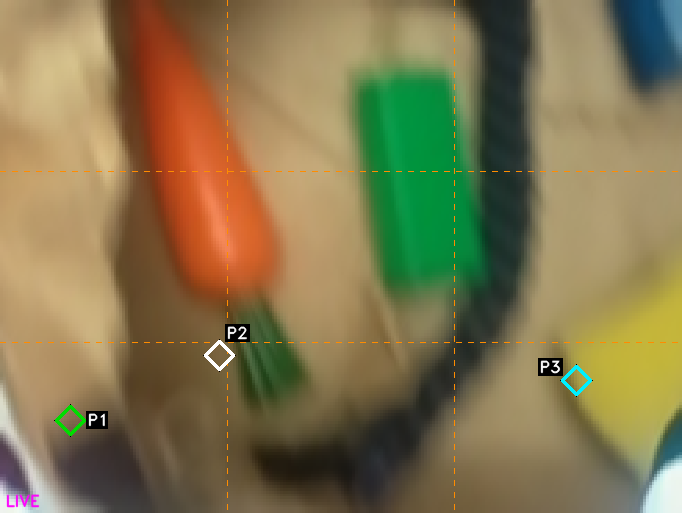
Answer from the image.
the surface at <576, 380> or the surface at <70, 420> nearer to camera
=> the surface at <70, 420>
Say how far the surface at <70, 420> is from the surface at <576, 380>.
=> 14.9 cm
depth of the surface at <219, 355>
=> 23.8 cm
